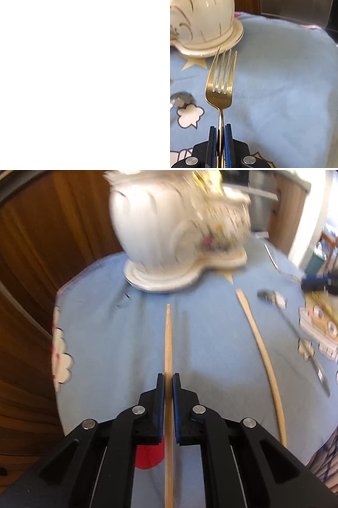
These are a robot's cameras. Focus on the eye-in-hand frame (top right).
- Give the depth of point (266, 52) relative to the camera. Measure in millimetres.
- approx. 203 millimetres
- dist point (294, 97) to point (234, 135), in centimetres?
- approx. 7.5 centimetres
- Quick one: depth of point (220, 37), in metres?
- approx. 0.180 metres
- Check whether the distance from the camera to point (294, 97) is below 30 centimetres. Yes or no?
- yes
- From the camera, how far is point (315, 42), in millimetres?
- approx. 218 millimetres
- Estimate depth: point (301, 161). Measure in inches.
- approx. 4.9 inches
